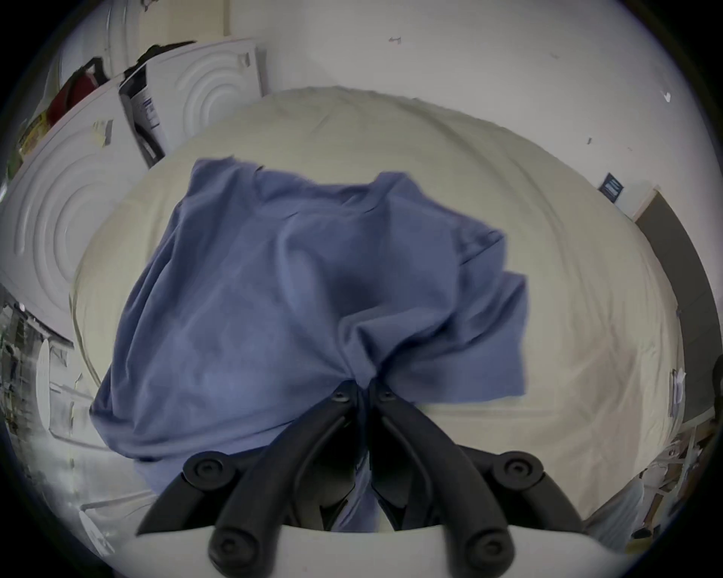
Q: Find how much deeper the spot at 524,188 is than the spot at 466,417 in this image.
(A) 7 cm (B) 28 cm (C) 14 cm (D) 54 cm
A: C
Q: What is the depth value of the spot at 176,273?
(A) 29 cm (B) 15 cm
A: B
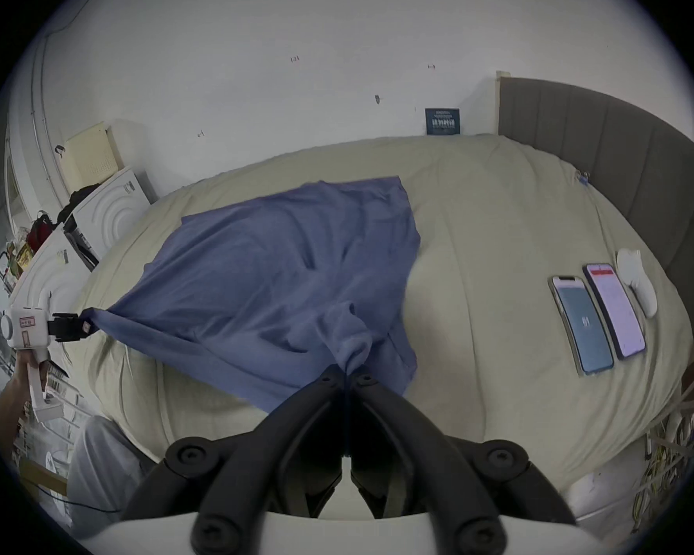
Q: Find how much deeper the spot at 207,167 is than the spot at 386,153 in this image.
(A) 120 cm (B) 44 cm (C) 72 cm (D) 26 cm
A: B
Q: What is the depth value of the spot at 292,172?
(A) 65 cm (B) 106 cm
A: A
